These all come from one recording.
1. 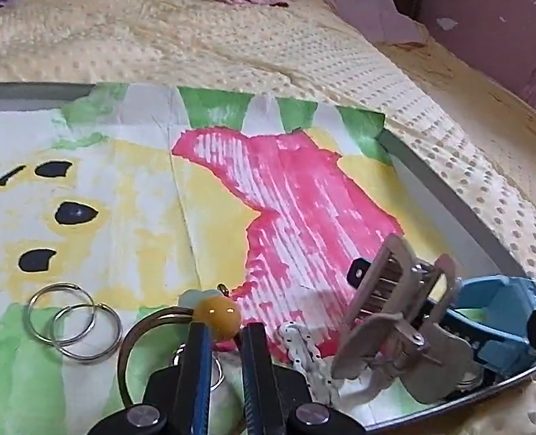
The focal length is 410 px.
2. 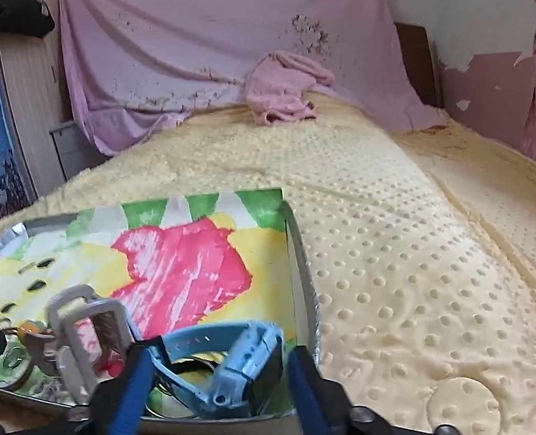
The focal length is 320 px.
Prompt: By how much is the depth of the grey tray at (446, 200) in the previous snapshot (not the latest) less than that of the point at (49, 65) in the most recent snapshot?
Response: 868 mm

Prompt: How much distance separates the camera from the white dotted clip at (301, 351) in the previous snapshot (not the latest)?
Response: 168 mm

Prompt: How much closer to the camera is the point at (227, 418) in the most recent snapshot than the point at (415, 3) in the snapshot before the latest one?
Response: 1444 mm

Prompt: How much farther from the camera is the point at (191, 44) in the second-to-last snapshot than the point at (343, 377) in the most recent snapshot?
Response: 369 mm

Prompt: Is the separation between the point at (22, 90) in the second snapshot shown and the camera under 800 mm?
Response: no

